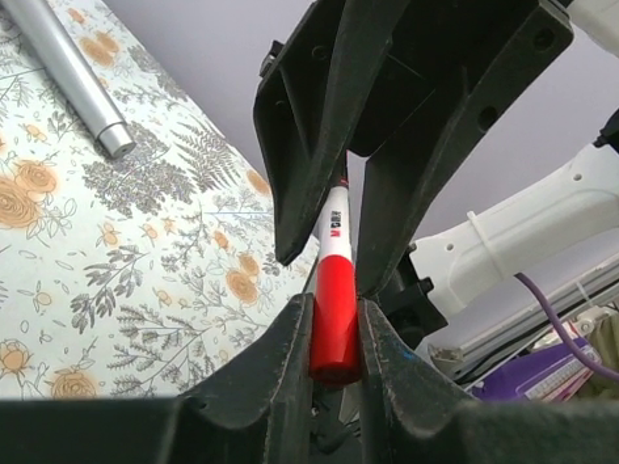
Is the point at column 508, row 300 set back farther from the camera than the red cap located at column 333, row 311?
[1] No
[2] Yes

[2] Yes

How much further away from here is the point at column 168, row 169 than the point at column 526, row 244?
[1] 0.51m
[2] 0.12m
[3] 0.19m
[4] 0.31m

[2] 0.12m

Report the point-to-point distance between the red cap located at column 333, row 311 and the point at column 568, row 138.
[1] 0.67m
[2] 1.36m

[1] 0.67m

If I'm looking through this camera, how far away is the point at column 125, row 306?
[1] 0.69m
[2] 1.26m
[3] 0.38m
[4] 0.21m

[3] 0.38m

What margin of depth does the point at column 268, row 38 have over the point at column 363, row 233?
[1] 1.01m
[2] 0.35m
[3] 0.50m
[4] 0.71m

[3] 0.50m

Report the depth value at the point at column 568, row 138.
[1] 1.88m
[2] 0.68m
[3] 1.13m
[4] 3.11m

[2] 0.68m

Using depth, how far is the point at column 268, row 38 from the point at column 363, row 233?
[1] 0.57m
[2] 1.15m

[1] 0.57m

